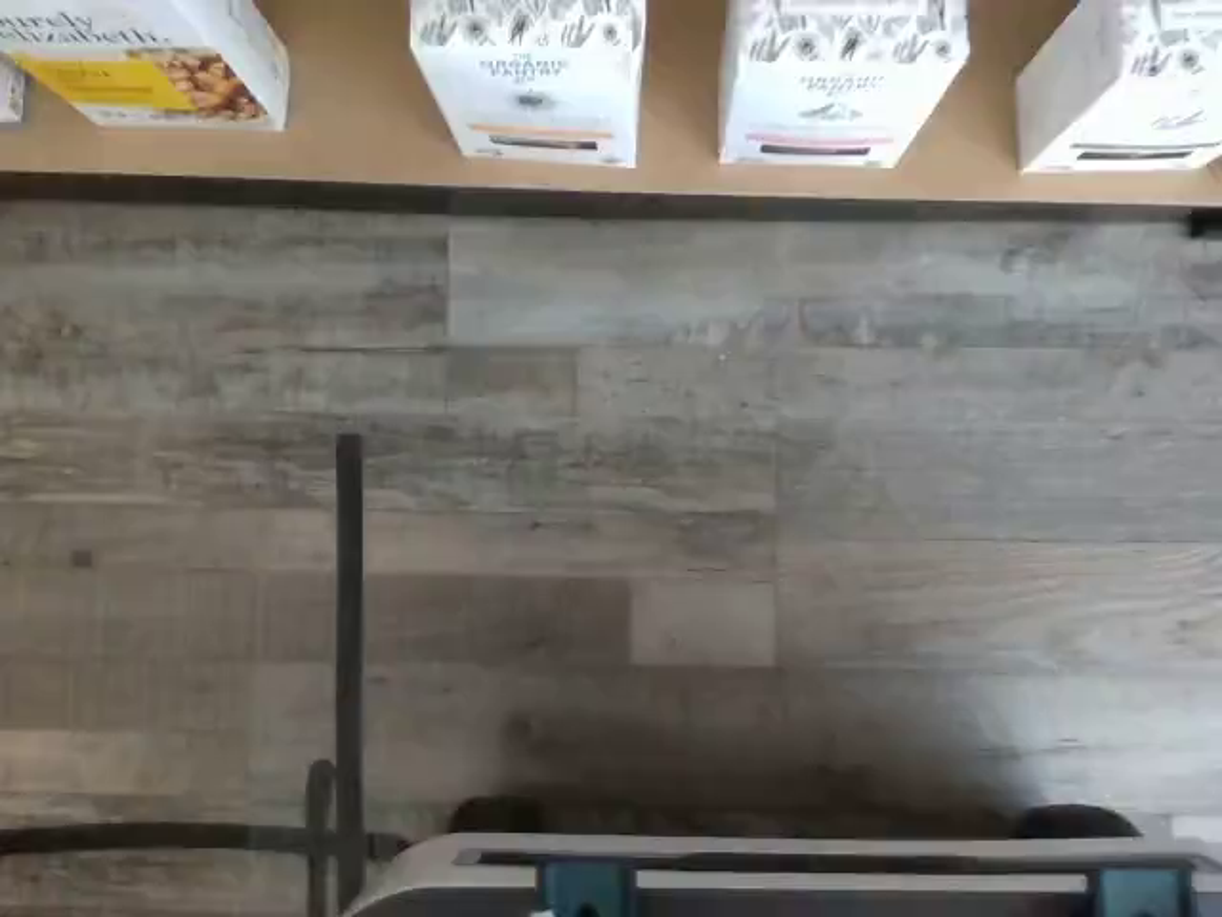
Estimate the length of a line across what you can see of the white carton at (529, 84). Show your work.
Actual span ≈ 12.3 cm
Endpoints: (426, 84), (640, 84)
Span in pixels = 640 − 426 = 214 px
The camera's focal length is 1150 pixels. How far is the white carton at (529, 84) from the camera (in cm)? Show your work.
Distance = focal length × actual span ÷ span in pixels = 1150 × 12.3 ÷ 214 = 66.1 cm
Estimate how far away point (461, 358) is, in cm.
86.1
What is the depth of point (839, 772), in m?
0.837
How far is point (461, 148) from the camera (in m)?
0.780
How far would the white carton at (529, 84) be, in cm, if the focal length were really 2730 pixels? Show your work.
Distance = focal length × actual span ÷ span in pixels = 2730 × 12.3 ÷ 214 = 156.9 cm
